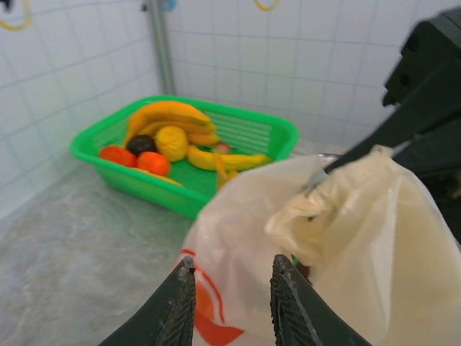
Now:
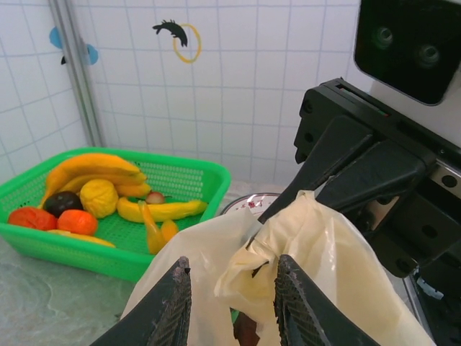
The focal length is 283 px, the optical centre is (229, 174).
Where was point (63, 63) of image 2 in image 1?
[144, 10]
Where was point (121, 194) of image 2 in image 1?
[191, 142]
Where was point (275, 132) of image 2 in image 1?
[350, 91]
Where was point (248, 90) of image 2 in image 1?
[327, 43]
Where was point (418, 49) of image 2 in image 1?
moved
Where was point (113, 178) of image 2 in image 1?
[185, 126]
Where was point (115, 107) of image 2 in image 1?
[188, 57]
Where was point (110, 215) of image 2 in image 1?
[180, 161]
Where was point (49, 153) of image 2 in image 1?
[129, 98]
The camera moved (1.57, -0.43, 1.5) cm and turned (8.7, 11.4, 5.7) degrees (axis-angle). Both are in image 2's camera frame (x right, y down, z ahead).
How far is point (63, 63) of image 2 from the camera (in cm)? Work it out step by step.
In image 1: (144, 10)
Lens distortion: small
Without the rotation = (144, 10) rotated by (-8.7, -11.4, -5.7) degrees = (72, 64)
Shift in x = 72 − 63 = 9 px, too small to triangulate
Depth by eye ≈ 67.7 cm
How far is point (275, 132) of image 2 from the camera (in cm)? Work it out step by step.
In image 1: (350, 91)
Lens distortion: small
Without the rotation = (350, 91) rotated by (-8.7, -11.4, -5.7) degrees = (279, 132)
Shift in x = 279 − 275 = 4 px, too small to triangulate
Depth by eye ≈ 68.8 cm
